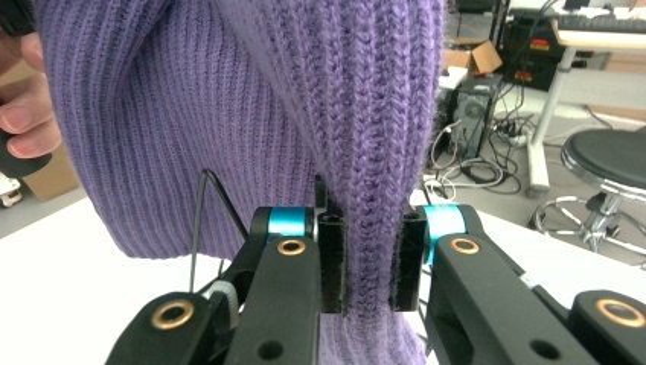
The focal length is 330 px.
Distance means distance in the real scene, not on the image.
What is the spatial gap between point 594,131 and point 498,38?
5.966ft

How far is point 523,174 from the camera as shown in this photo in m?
1.566

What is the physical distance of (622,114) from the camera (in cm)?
197.7

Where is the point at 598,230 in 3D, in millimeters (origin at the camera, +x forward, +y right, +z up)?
(1073, 898, -159)

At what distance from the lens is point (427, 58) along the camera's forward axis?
75mm

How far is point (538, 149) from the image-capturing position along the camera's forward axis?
5.244 feet

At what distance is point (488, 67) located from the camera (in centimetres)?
233.4

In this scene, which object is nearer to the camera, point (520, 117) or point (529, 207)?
point (529, 207)

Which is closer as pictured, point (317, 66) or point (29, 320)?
point (317, 66)

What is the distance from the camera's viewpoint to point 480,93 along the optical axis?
1.497 metres

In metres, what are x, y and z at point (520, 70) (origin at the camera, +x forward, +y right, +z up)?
(2.427, 1.455, 0.822)

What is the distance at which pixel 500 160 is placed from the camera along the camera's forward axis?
5.492ft

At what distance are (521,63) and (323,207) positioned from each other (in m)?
2.860

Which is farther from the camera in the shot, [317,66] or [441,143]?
[441,143]

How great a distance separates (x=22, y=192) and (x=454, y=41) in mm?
3028

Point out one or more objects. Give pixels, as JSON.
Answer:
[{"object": "beanie", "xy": [230, 114]}, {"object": "stand", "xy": [198, 221]}]

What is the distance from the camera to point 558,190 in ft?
4.786
